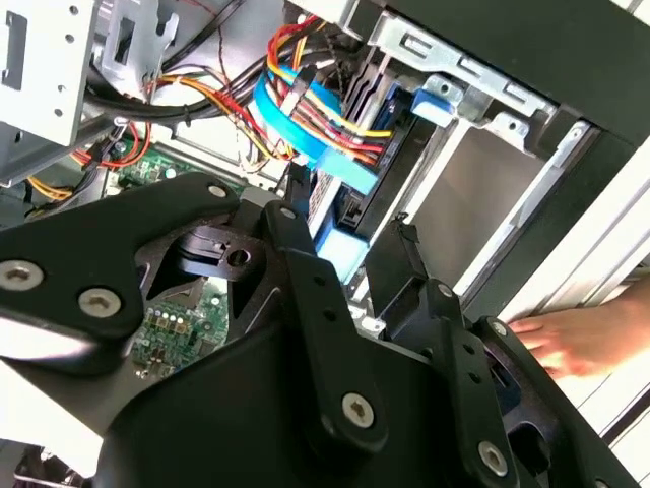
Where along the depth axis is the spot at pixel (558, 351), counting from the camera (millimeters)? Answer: About 399 mm.
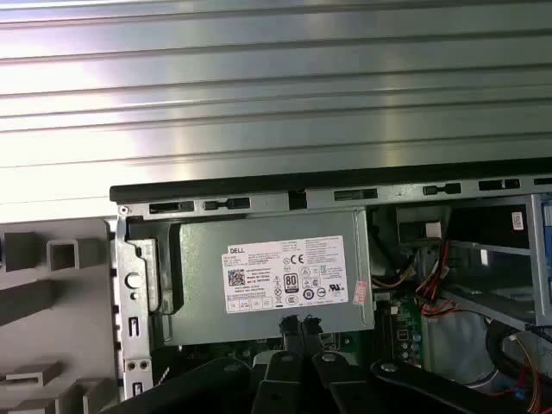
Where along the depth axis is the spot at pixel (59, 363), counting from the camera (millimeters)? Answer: About 357 mm.
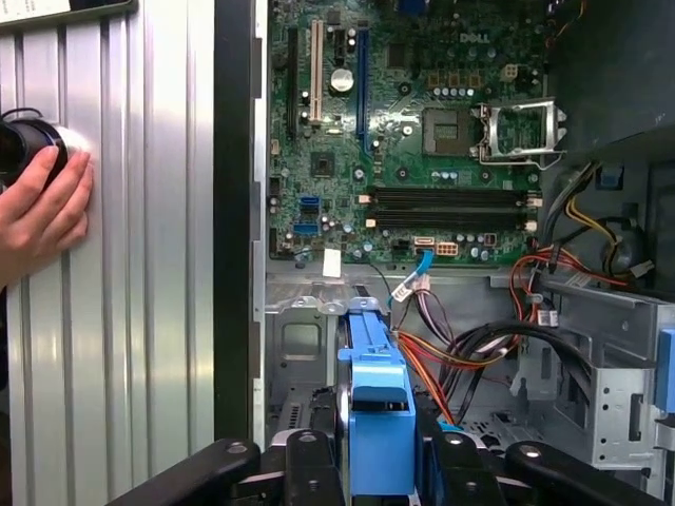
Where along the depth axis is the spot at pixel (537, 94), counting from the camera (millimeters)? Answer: About 372 mm.
